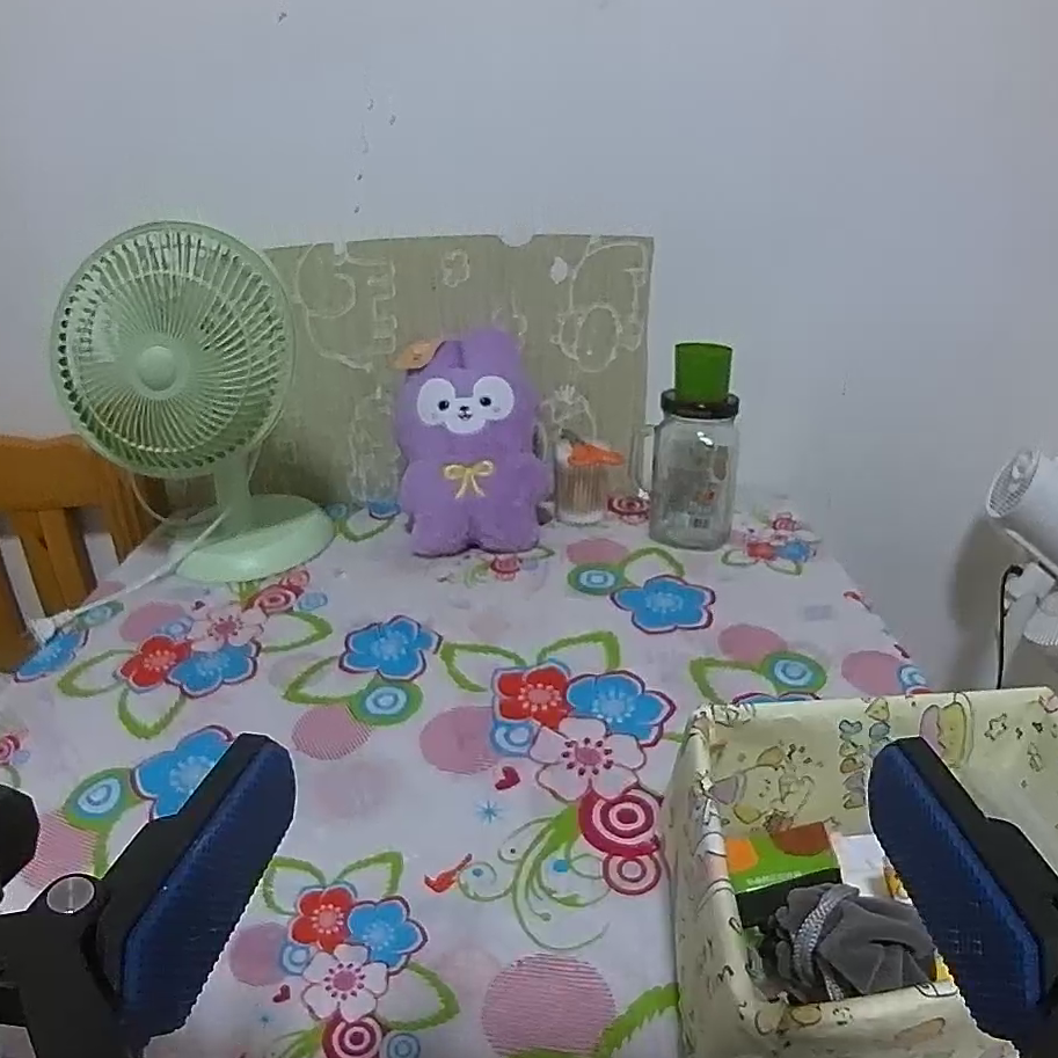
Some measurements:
(1) If someone pokes the left side of the purple plush toy from the camera's perspective, does it slide farther or closer with respect to the green fan?
a. closer
b. farther
Solution: b
(2) Sweeping sideways from the photo's centre, which direction gets you to the green fan before you hit the edge, right or left?
a. left
b. right
Solution: a
